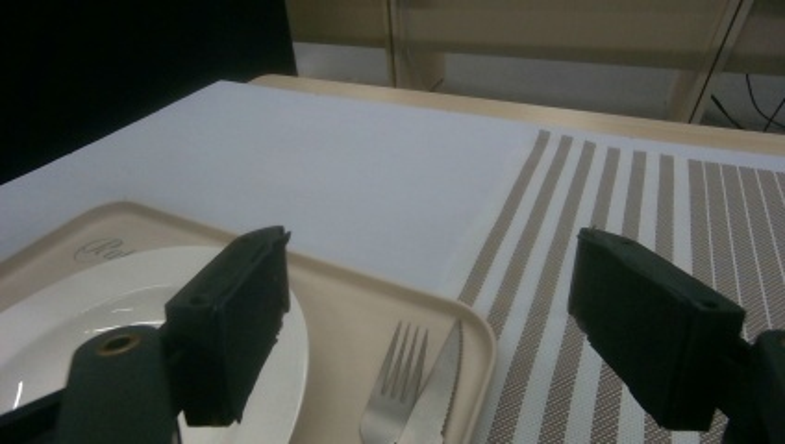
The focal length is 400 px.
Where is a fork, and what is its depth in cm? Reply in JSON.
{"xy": [397, 387], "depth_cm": 22.0}
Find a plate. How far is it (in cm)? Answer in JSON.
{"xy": [113, 296], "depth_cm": 26.5}
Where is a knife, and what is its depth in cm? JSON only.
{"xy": [434, 411], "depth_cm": 20.6}
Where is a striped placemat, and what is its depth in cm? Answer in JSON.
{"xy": [698, 208], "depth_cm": 31.3}
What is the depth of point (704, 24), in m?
1.046
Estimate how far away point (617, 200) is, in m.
0.330
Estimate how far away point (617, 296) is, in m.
0.080
